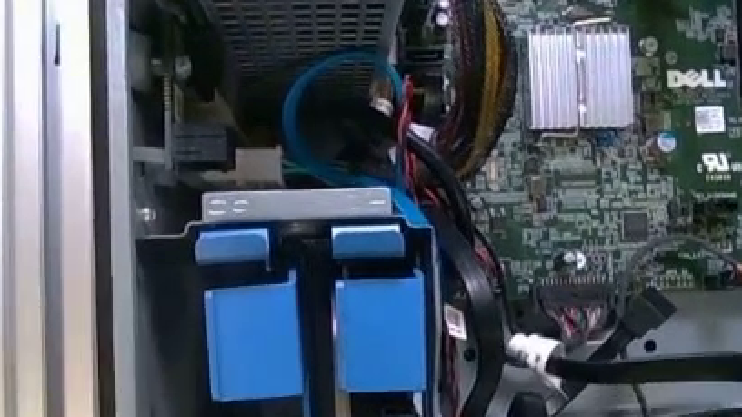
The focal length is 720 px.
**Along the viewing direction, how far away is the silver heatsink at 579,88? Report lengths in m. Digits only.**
0.300

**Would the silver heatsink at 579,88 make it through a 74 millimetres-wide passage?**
yes

